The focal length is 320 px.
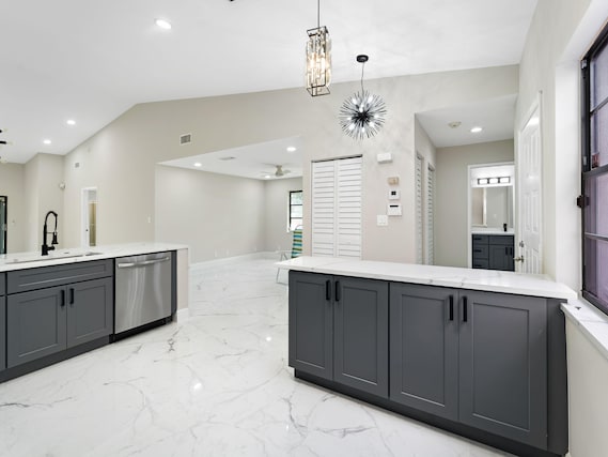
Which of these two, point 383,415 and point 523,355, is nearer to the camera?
point 523,355

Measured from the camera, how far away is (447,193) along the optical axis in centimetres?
551

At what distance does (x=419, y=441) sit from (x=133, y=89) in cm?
593

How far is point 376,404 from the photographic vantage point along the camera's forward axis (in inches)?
82.6

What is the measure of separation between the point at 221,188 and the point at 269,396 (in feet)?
21.4

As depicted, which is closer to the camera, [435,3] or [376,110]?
[435,3]

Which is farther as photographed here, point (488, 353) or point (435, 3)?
point (435, 3)

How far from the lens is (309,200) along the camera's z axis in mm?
4420

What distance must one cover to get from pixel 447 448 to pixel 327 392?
0.81m

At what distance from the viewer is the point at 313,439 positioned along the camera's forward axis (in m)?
1.81

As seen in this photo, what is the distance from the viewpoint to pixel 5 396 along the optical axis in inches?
86.8

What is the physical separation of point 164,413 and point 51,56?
14.9 feet

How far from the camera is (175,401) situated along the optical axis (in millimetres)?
2158

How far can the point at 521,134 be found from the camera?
3.00m

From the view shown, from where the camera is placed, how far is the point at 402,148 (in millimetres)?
3800

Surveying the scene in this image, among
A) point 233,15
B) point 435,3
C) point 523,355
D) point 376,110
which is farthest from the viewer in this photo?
point 376,110

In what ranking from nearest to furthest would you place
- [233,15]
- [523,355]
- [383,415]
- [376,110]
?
[523,355]
[383,415]
[233,15]
[376,110]

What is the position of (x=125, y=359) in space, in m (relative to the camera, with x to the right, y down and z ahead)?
(-1.57, 1.15, 2.81)

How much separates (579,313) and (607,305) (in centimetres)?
11

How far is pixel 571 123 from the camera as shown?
168 centimetres

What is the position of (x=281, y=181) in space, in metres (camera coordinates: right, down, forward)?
(-0.66, -1.36, 9.36)

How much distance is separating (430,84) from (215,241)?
5978mm

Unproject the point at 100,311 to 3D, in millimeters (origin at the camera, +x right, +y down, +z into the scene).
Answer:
(-1895, 777, 2978)
